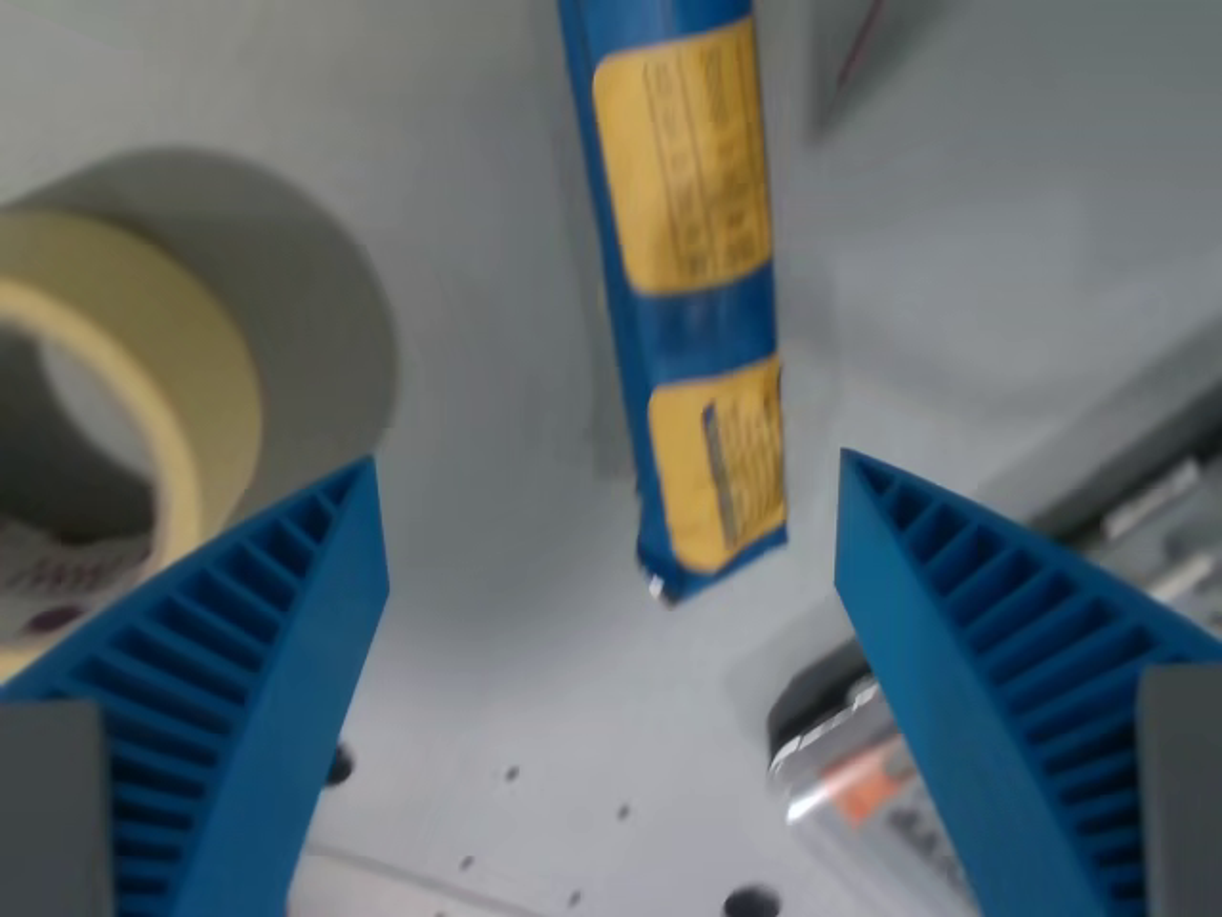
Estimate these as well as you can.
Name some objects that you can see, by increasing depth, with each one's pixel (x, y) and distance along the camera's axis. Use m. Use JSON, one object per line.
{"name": "blue tube with yellow labels", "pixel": [667, 92], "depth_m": 0.231}
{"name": "masking tape roll", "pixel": [107, 298], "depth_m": 0.244}

